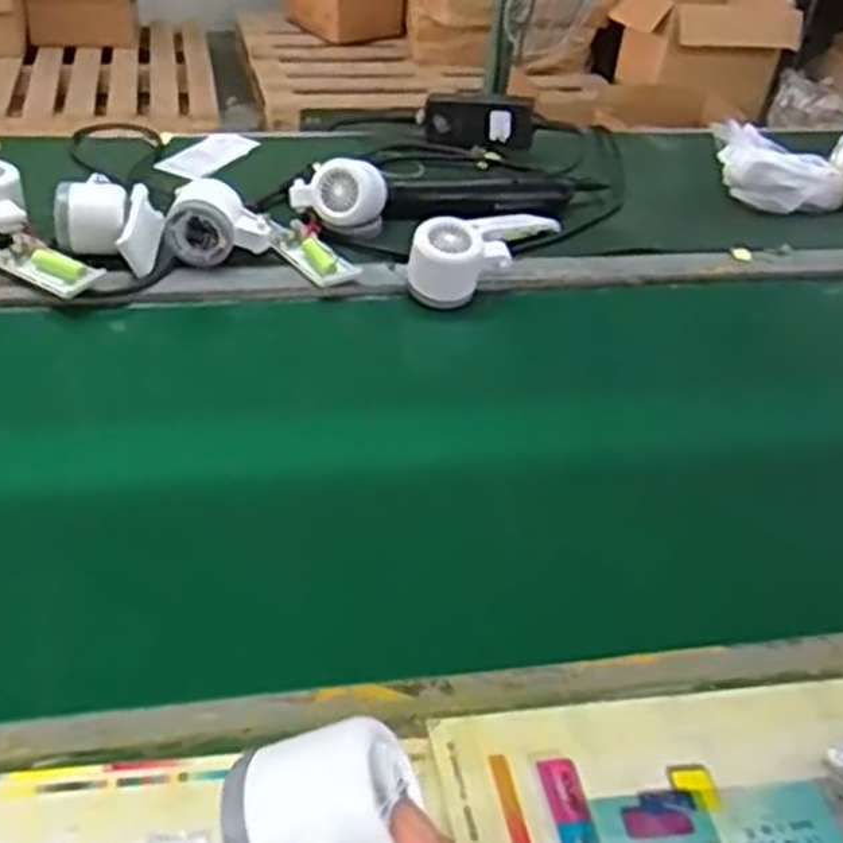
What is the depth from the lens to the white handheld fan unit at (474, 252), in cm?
86.2
